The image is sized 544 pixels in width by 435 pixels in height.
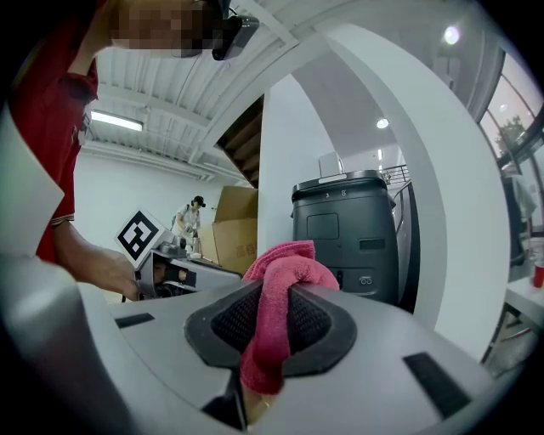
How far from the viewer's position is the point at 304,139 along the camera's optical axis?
149.2 centimetres

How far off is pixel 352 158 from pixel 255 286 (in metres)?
5.856

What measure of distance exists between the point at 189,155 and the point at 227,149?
1.115 m

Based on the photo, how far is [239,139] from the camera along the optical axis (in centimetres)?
203.9

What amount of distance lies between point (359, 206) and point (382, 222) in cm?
12.4

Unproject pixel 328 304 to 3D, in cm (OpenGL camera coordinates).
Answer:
(3.3, -5.4, -6.5)

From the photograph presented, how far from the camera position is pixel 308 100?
2.077m

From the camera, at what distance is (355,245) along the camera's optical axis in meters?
0.499

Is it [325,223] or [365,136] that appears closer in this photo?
[325,223]

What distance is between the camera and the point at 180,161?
2654mm

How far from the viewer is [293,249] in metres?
0.119

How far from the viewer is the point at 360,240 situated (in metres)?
0.492

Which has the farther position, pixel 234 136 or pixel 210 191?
pixel 210 191

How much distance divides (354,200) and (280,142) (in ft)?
2.808

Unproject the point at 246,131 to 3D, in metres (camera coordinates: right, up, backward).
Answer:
(-0.454, 1.387, -1.847)

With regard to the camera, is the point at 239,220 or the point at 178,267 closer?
the point at 178,267

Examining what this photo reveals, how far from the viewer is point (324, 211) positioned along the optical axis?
60.2 centimetres

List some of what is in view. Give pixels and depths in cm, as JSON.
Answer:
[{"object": "cloth", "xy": [276, 279], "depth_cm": 9.8}]
